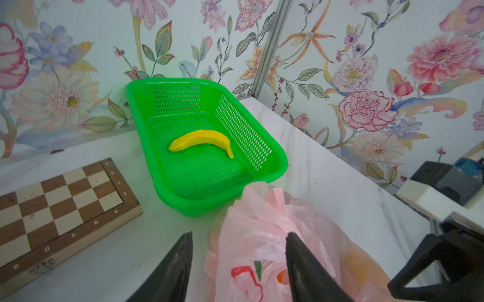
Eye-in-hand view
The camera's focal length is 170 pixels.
Answer true or false: in the wrist camera view, the gripper is to the left of the banana.
Answer: false
Which direction, right or left, would a camera pan that heads toward the wooden chessboard at (59, 214)?
Answer: left
